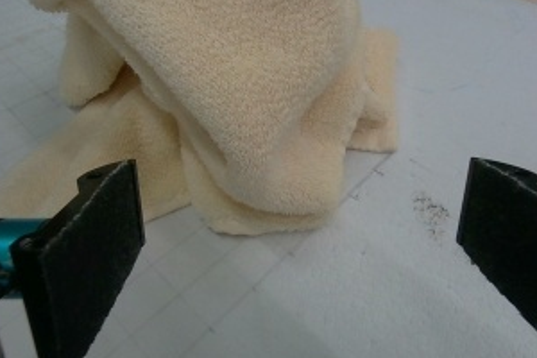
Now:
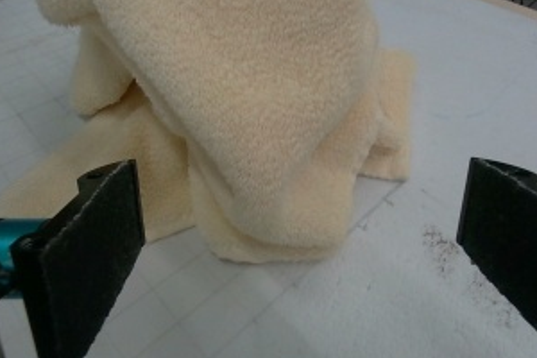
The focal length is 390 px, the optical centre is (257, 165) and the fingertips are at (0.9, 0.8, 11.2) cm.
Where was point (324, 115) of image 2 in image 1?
[310, 81]
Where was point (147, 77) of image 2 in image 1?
[136, 50]
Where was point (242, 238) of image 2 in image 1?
[237, 209]
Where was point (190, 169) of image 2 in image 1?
[183, 149]
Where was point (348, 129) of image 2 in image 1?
[334, 101]
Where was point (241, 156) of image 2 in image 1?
[231, 121]
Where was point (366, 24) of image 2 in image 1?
out of view
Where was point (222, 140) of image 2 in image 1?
[212, 106]
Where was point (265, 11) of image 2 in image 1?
out of view
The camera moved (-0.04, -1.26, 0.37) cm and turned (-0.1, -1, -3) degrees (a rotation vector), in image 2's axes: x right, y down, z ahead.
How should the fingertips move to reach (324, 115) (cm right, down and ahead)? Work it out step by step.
Match in image 1: (310, 81)
Lens distortion: small
Corrected for the turn = (310, 81) rotated by (0.1, 1, 3) degrees = (321, 83)
Parallax in y = 83 - 115 = -32 px
Pixels from centre = 83 - 165 = -82 px
Depth = (focal length · move down - pixels from centre · move ahead) / parallax = (390 · (-1.26) - (-82) · 0.37) / (-32) = (-491.4 - (-30.34)) / (-32) = -461.06 / (-32) = 14.4 cm
Right of the camera = (x - centre x) · depth / focal length = (324 - 257) · 14.4 / 390 = 2.5 cm
Down from the camera = (y - centre y) · depth / focal length = (115 - 165) · 14.4 / 390 = -1.8 cm
From the fingertips = (right, down, depth) - fingertips = (2.5, -1.8, 14.4) - (0.9, 0.8, 11.2) = (1.6, -2.6, 3.2) cm
Between the fingers? no
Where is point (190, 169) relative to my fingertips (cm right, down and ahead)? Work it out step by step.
Match in image 1: (183, 149)
Lens distortion: small
Corrected for the turn = (183, 149) rotated by (0.1, 1, 3) degrees = (191, 145)
Parallax in y = 145 - 169 = -24 px
Pixels from centre = 145 - 165 = -20 px
Depth = (focal length · move down - pixels from centre · move ahead) / parallax = (390 · (-1.26) - (-20) · 0.37) / (-24) = (-491.4 - (-7.4)) / (-24) = -484 / (-24) = 20.2 cm
Right of the camera = (x - centre x) · depth / focal length = (190 - 257) · 20.2 / 390 = -3.5 cm
Down from the camera = (y - centre y) · depth / focal length = (169 - 165) · 20.2 / 390 = 0.2 cm
From the fingertips = (right, down, depth) - fingertips = (-3.5, 0.2, 20.2) - (0.9, 0.8, 11.2) = (-4.4, -0.6, 9.0) cm
Between the fingers? no
